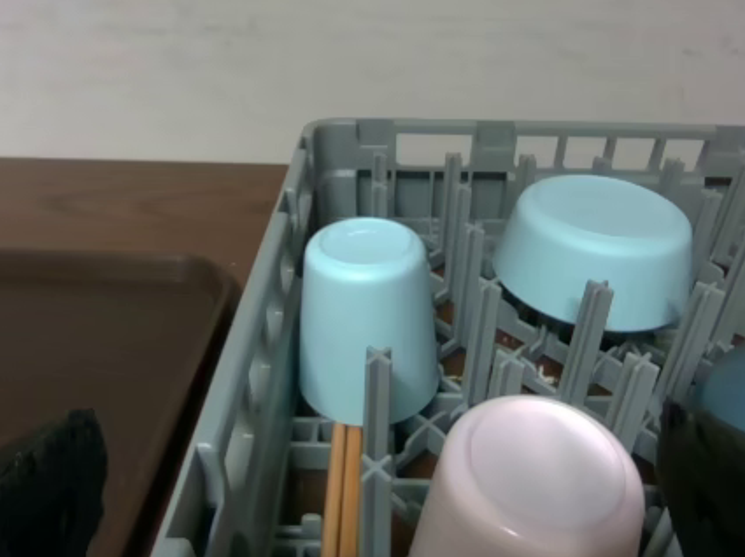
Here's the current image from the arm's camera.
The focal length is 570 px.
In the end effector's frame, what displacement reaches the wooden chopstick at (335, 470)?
left by 1.6 cm, then down by 13.1 cm, then forward by 12.3 cm
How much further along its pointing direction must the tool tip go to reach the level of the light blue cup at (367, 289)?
about 14.7 cm
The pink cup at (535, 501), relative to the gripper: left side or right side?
right
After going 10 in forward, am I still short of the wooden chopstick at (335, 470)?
no
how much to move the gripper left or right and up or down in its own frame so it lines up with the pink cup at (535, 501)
right by 4.4 cm, then down by 5.2 cm
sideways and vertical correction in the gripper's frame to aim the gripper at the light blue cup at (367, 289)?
left by 0.1 cm, then down by 5.0 cm
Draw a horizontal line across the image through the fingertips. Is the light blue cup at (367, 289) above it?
yes
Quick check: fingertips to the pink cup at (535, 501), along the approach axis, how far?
about 3.6 cm
